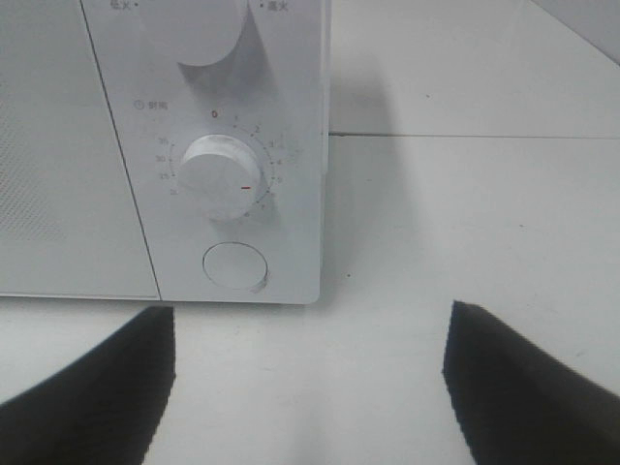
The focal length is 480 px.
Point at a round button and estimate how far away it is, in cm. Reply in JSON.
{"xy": [233, 265], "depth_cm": 26.7}
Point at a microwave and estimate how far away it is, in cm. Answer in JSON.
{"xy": [165, 123], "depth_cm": 21.9}
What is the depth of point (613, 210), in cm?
40.4
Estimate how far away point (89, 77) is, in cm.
20.9
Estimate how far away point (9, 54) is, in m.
0.20
